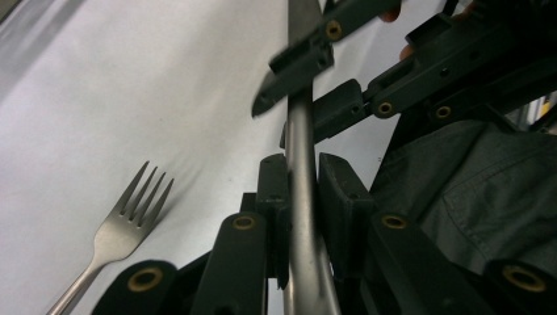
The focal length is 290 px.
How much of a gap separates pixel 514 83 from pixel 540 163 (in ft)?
0.744

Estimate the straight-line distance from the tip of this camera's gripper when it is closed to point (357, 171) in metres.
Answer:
0.098

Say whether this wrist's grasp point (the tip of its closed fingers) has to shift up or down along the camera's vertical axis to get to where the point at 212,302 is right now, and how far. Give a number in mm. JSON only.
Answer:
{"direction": "down", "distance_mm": 16}

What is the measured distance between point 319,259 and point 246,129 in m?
0.122

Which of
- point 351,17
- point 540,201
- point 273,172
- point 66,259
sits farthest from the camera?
point 540,201

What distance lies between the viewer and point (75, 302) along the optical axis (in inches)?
5.94

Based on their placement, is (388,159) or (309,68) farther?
(388,159)

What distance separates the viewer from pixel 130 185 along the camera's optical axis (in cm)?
16.2

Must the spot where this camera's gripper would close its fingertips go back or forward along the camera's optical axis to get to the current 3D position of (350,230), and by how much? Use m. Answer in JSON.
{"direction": "back", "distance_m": 0.045}

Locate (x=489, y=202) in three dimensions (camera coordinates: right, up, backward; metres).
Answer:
(0.192, -0.041, -0.257)

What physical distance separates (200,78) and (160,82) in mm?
24

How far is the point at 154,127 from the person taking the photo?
0.174 meters

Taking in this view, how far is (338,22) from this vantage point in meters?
0.107

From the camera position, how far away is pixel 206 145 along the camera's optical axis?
0.180 m

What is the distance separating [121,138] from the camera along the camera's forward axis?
16.9 cm

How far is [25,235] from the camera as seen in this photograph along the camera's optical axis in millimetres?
151

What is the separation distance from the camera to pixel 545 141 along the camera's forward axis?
26.6 cm

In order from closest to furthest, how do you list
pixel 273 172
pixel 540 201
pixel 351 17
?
pixel 273 172 < pixel 351 17 < pixel 540 201

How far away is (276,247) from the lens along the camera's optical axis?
0.232ft

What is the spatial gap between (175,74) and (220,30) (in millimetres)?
43

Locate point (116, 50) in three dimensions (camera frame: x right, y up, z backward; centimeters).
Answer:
(-10.0, 6.7, -17.5)

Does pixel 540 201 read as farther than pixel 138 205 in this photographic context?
Yes

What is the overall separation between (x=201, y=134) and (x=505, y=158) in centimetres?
27.9

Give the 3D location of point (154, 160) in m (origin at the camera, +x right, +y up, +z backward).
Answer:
(-0.075, -0.002, -0.171)

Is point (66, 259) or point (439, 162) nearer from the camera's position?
point (66, 259)

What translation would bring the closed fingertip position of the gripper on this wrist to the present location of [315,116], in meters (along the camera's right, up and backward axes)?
(0.008, 0.026, -0.017)

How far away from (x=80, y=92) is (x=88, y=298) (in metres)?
0.117
